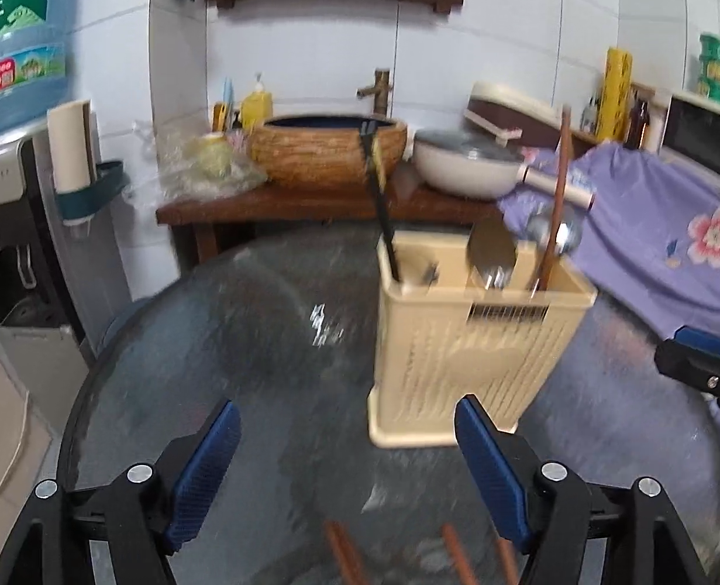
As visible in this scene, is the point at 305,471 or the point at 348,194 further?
the point at 348,194

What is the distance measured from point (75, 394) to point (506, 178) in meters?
1.192

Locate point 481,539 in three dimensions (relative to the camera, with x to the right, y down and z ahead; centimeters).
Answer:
(9.2, 18.2, 21.0)

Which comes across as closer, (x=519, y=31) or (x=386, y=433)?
(x=386, y=433)

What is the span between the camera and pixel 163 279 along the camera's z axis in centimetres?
86.4

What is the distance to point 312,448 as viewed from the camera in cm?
27.5

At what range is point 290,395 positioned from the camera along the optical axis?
321 millimetres

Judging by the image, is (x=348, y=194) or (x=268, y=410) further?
(x=348, y=194)

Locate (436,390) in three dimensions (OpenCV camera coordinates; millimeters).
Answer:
(54, 69, 243)

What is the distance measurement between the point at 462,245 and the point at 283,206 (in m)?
0.548

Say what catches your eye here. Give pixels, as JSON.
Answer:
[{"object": "glass table", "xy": [233, 334]}]

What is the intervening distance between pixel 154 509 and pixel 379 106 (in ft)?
3.603

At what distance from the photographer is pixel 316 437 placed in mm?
285

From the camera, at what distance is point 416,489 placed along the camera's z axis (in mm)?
247

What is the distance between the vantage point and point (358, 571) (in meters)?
0.187

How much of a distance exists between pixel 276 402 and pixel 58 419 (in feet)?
3.157

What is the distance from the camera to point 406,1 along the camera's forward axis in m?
0.827

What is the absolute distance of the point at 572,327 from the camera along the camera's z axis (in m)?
0.211
